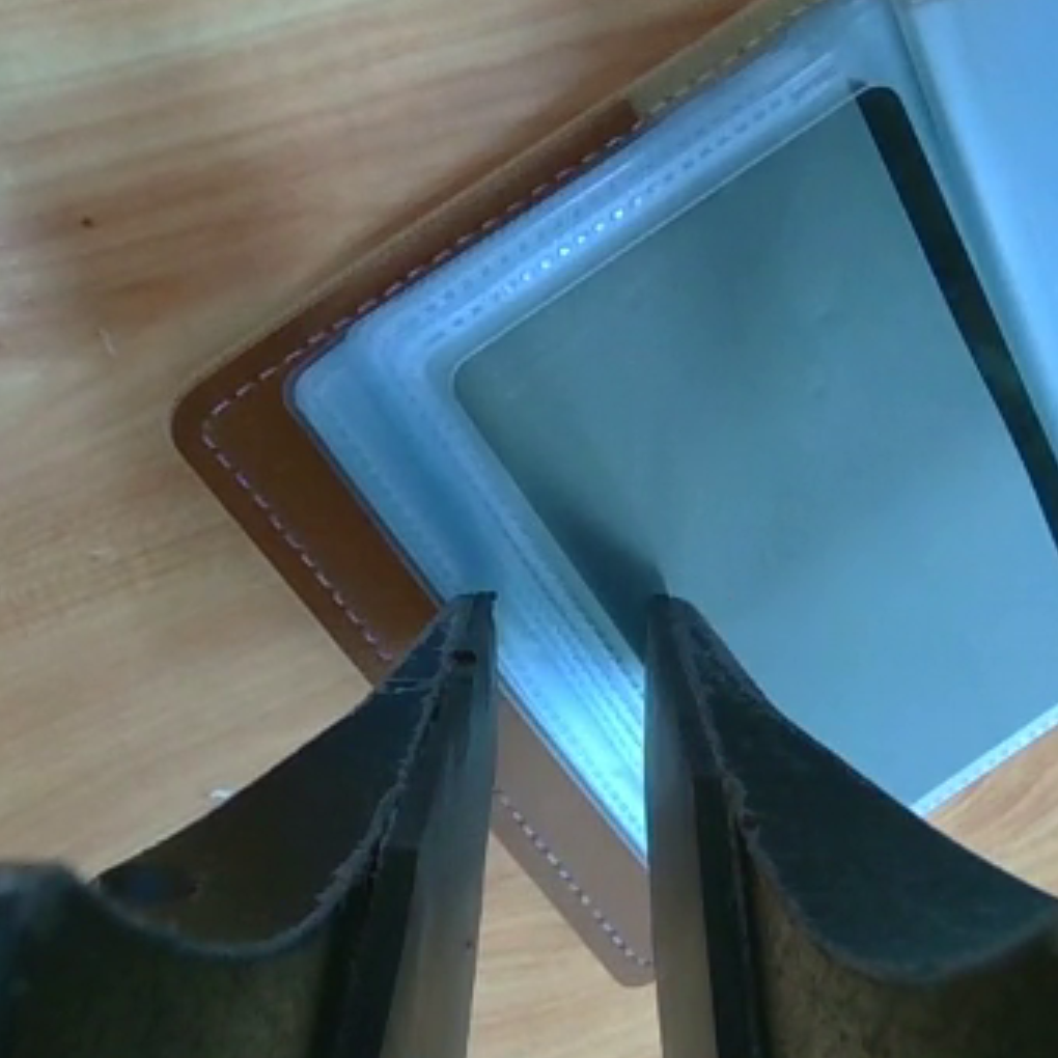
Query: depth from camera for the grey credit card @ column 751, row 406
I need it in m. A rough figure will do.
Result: Depth: 0.14 m.
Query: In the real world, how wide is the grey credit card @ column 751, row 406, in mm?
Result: Maybe 53 mm.
